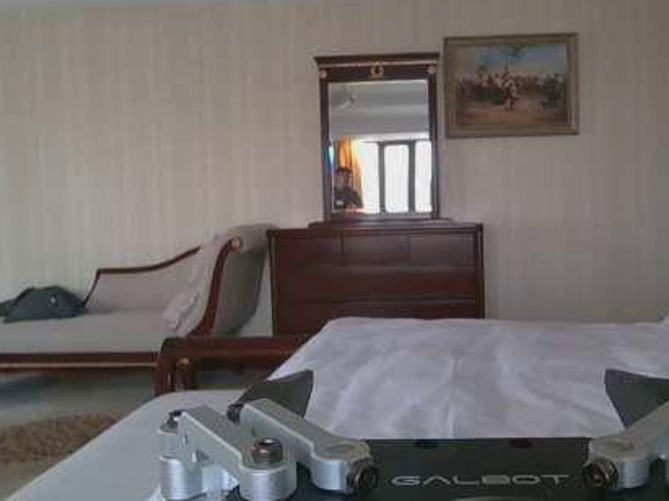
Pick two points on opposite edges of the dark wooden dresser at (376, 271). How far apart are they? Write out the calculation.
Physical span ≈ 113.8 cm
Edge pixels: (272, 282), (483, 261)
Apparent span = sqrt((483 - 272)^2 + (282 - 261)^2) = 212 px
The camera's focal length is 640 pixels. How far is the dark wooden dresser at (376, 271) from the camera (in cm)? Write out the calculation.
Depth = focal length * physical span / apparent span = 640 * 113.8 / 212 = 343.5 cm
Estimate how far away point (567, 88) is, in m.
3.826
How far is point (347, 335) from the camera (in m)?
1.756
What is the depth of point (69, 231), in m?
3.937
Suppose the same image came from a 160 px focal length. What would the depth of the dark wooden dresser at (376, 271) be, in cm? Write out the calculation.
Depth = focal length * physical span / apparent span = 160 * 113.8 / 212 = 85.9 cm
